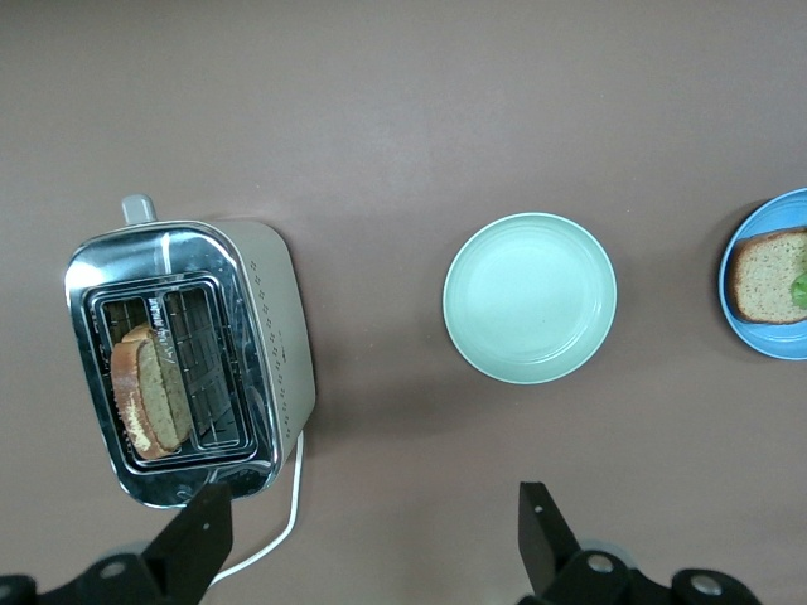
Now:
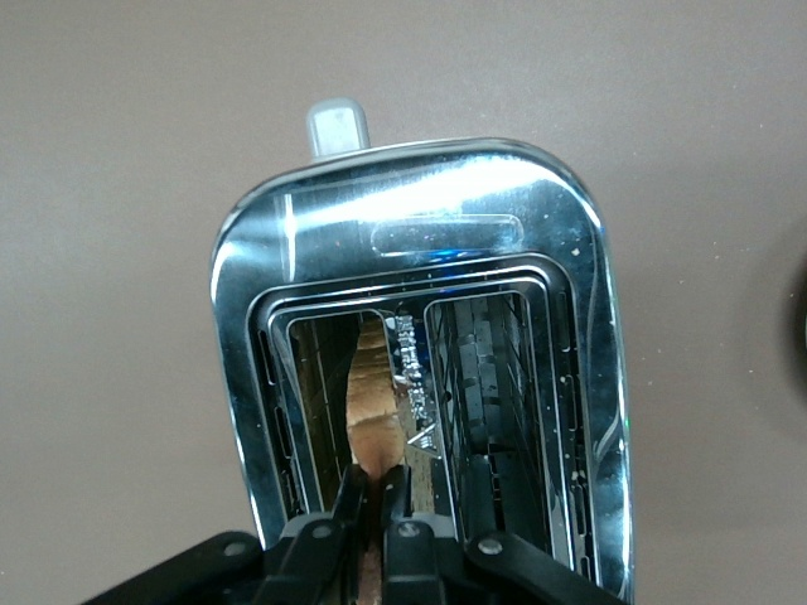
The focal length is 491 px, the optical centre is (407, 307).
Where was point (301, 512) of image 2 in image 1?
[113, 392]
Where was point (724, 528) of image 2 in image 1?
[423, 435]
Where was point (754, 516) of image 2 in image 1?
[439, 426]
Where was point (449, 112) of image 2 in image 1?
[238, 186]
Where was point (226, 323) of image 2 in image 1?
[72, 304]
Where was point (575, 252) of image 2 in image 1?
[220, 270]
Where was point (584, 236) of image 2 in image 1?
[223, 263]
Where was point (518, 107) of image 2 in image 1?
[278, 183]
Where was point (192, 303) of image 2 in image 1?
hidden
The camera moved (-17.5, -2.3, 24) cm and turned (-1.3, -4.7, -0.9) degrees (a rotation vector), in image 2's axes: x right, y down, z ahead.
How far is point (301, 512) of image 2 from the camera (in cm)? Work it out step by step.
In image 1: (113, 392)
Lens distortion: small
Without the rotation = (113, 392) rotated by (1.3, 4.7, 0.9) degrees = (165, 373)
Disparity in y = 373 - 512 = -139 px
Pixels from centre = 373 - 307 = 66 px
Depth = (focal length · move down - pixels from centre · move ahead) / disparity = (491 · (-2.3) - 66 · 24) / (-139) = (-1129.3 - 1584) / (-139) = -2713.3 / (-139) = 19.5 cm
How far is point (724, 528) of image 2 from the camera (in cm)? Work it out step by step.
In image 1: (423, 435)
Lens distortion: small
Without the rotation = (423, 435) rotated by (1.3, 4.7, 0.9) degrees = (461, 424)
Disparity in x = 461 - 724 = -263 px
Pixels from centre = 461 - 407 = 54 px
Depth = (focal length · move right - pixels from centre · move ahead) / disparity = (491 · (-17.5) - 54 · 24) / (-263) = (-8592.5 - 1296) / (-263) = -9888.5 / (-263) = 37.6 cm
